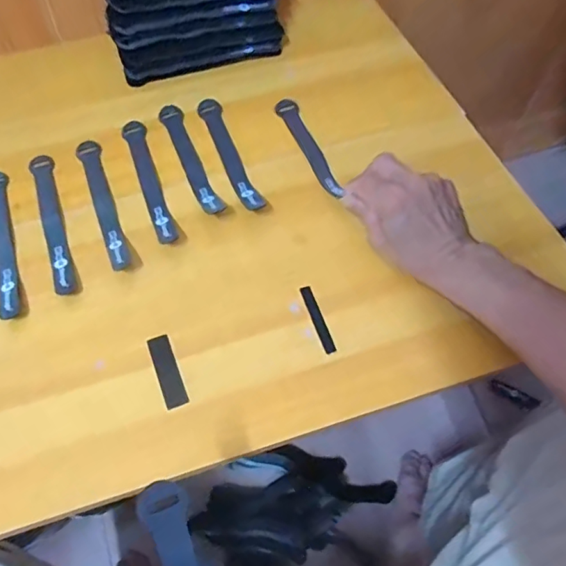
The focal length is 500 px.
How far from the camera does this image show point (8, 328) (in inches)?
17.64

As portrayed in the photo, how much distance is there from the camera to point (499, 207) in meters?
0.545

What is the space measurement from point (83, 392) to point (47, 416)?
3.4 centimetres

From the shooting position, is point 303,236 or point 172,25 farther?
point 172,25

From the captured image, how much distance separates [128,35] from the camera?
1.979 ft

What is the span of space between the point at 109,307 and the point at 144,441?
5.42 inches

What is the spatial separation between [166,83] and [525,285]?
47.4 cm

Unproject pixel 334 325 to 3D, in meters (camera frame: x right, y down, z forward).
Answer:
(0.046, 0.040, 0.461)

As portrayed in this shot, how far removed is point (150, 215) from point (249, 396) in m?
0.223

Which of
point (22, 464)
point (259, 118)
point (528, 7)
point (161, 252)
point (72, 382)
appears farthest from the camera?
point (528, 7)

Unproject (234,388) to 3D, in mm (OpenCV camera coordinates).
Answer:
(-43, 93, 428)

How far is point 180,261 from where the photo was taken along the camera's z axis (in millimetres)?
492

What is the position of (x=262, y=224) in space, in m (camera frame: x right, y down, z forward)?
(-0.023, -0.060, 0.524)

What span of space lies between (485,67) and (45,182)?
928 mm

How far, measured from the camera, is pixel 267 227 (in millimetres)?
522

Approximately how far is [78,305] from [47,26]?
16.03 inches

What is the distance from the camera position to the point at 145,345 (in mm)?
441

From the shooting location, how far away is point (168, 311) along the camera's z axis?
0.460 m

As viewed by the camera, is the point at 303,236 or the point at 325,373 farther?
the point at 303,236

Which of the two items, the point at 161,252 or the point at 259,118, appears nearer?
the point at 161,252

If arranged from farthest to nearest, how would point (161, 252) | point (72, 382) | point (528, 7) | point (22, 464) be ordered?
point (528, 7) → point (161, 252) → point (72, 382) → point (22, 464)

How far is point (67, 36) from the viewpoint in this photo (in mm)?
660

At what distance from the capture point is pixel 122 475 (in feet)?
1.242
